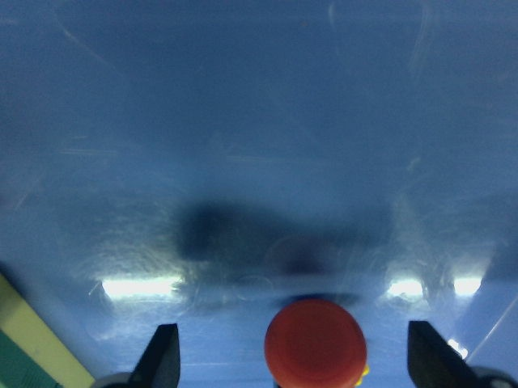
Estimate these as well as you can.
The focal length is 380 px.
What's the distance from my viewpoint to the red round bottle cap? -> Seen from the camera, the red round bottle cap lies at a depth of 142 mm.
